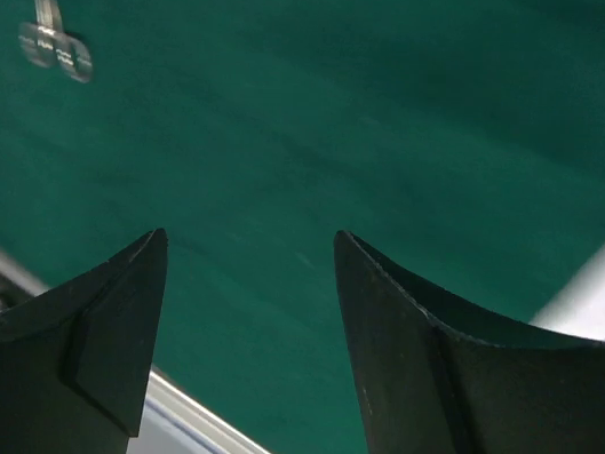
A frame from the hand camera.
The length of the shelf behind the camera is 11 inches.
whats the distance to the spot at <336, 77> from the gripper fingers
Tell me briefly.
Answer:
Looks like 9.2 centimeters.
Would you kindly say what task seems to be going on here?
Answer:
Unclear; perhaps moving over a green surface
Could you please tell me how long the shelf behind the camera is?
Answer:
The shelf behind the camera is 11 inches long.
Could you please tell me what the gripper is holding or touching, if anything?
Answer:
The gripper doesn't appear to be holding anything, as its jaws are open with nothing between them.
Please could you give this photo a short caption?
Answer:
Open gripper over a dark green surface
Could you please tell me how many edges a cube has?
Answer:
Twelve edges
